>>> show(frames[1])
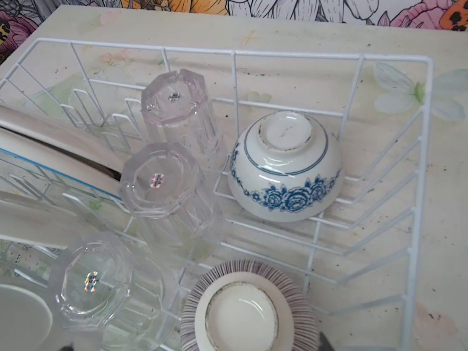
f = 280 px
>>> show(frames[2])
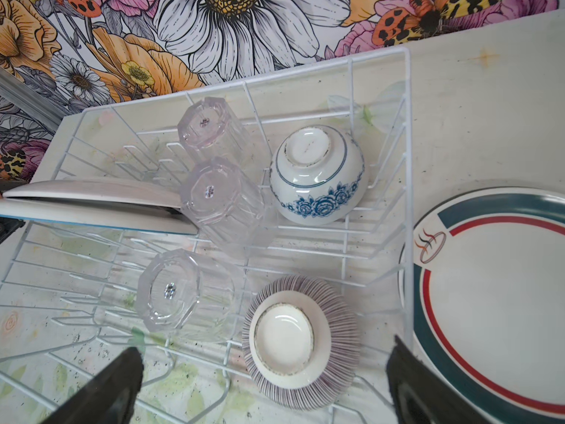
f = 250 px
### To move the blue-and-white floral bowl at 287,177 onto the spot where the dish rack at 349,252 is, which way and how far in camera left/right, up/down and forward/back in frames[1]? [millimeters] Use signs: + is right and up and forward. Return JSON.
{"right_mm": 66, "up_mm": -65, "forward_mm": 21}

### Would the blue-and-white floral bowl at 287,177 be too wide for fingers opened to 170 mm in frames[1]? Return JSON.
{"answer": false}

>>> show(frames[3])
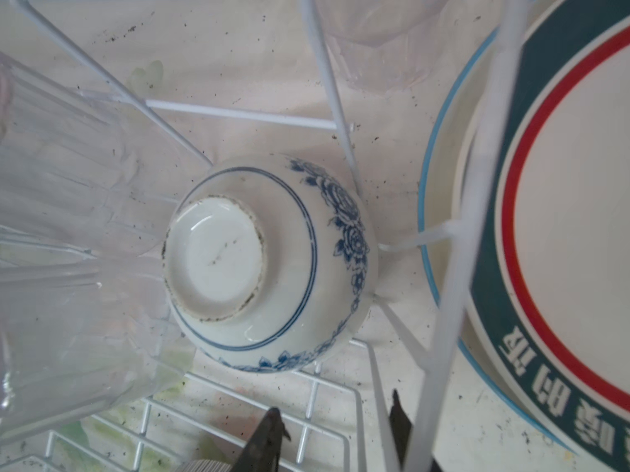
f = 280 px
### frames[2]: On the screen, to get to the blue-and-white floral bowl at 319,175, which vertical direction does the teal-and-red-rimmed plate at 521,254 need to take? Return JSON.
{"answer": "up"}

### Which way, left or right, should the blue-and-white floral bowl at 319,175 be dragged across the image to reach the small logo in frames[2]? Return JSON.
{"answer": "right"}

